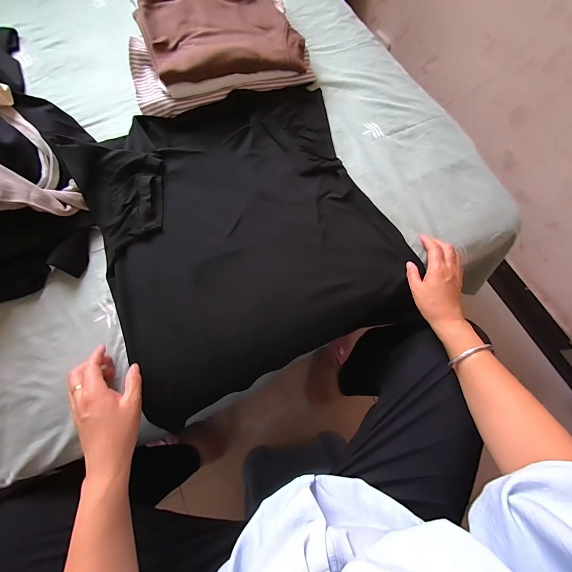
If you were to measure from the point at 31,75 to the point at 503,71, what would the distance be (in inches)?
43.03

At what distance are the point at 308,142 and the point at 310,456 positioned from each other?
0.748 metres

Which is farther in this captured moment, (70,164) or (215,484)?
(215,484)

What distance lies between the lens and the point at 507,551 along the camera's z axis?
225mm

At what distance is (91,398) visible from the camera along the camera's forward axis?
0.310 meters

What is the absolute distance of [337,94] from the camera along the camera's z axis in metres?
0.576

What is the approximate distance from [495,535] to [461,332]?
0.726ft

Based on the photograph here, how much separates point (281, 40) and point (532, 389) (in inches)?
52.50

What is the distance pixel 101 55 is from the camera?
0.584 metres

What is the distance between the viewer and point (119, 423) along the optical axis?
309 mm

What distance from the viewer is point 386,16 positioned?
90.3 cm

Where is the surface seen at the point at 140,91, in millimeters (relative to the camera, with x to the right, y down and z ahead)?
(-272, -363, 499)

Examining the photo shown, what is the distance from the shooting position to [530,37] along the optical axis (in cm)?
60.8

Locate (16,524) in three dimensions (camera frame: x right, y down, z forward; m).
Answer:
(-0.370, 0.328, 0.366)

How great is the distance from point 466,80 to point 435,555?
3.442 ft

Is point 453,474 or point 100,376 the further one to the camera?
point 453,474

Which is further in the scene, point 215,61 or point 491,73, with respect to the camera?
point 491,73

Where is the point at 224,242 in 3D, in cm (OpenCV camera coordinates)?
(-10.2, -7.3, 44.7)

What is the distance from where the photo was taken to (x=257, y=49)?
516 mm

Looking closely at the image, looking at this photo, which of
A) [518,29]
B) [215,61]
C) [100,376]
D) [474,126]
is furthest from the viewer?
[474,126]

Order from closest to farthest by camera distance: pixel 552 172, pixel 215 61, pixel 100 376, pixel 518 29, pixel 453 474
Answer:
pixel 100 376
pixel 453 474
pixel 215 61
pixel 518 29
pixel 552 172

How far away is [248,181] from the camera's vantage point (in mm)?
485

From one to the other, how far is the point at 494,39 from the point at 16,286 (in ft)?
3.744
